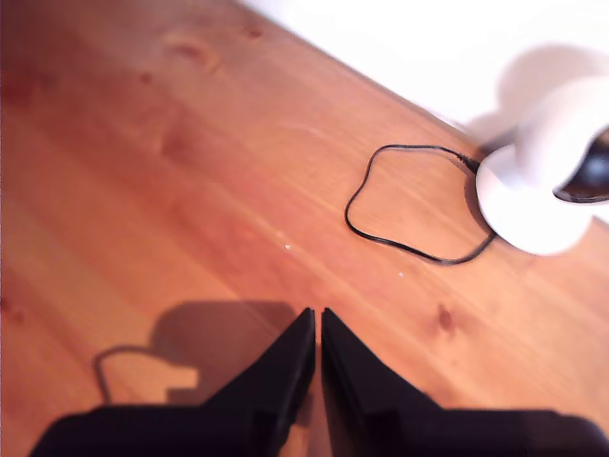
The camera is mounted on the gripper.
How far into the scene is the point at x=224, y=35, counting from the camera?
[A] 199 mm [B] 420 mm [C] 289 mm [D] 611 mm

B

For the log: distance between the point at x=514, y=81 and the point at x=222, y=376?
[A] 185 mm [B] 285 mm

B

Estimate the camera's range to the point at x=457, y=299.
[A] 302 mm [B] 212 mm

A

How far is it from the point at x=534, y=280 over to the point at x=224, y=35?
[A] 218 mm [B] 558 mm [C] 349 mm

C

Please compare the point at x=222, y=376 and the point at x=514, y=81 and say which is nearer to the camera.
[A] the point at x=222, y=376 [B] the point at x=514, y=81

A

Depth to the point at x=540, y=238, please.
[A] 313 mm [B] 210 mm [C] 141 mm

A

